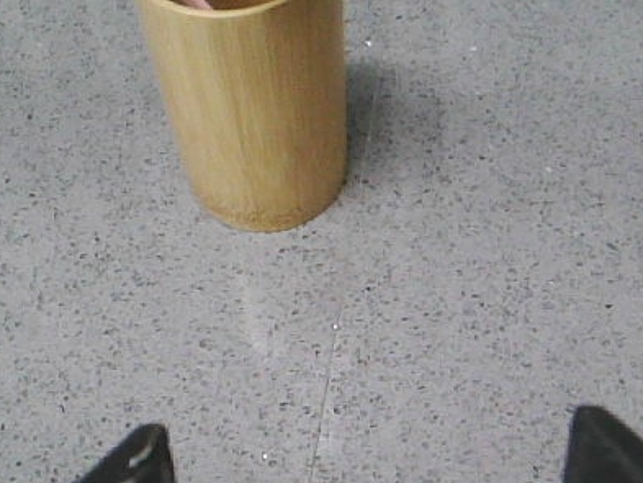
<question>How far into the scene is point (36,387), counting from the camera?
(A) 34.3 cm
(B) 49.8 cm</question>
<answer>A</answer>
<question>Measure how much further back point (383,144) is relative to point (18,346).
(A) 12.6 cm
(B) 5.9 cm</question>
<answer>B</answer>
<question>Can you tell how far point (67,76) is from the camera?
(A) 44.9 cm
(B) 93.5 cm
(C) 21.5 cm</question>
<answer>A</answer>
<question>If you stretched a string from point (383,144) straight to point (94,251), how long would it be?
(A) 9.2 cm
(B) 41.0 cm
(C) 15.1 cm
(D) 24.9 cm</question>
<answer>C</answer>
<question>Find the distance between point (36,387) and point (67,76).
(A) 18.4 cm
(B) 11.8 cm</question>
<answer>A</answer>
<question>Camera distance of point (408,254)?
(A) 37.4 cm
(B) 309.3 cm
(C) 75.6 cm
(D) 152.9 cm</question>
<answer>A</answer>
